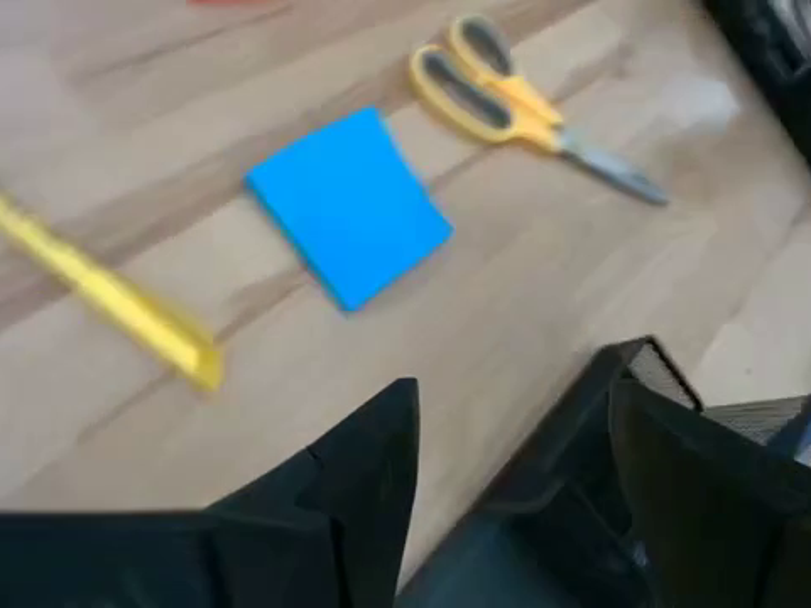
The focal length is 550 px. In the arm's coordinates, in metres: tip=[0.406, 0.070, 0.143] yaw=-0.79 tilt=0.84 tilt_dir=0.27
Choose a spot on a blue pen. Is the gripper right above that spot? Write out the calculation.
Blue pen: at (803, 421)
Going straight down, the gripper lands at: (318, 452)
Gap right in the picture ≈ 0.186 m
Gap up in the picture ≈ 0.013 m
Picture right, in the arm's axes = (cos(yaw), sin(yaw)) = (cos(-0.79), sin(-0.79)) = (0.704, -0.710)
Picture up, in the arm's axes = (-sin(yaw), cos(yaw)) = (0.710, 0.704)
Move = gap right × picture right + gap up × picture up = 0.186 × (0.704, -0.710) + 0.013 × (0.710, 0.704) = (0.140, -0.123) m
Target = tip + move = (0.406, 0.070) + (0.140, -0.123) = (0.546, -0.053) m
Distance to move = √(0.140² + (-0.123)²) = 0.186 m
Lined up (within 0.02 m)? 0.186 ≥ 0.02, so no
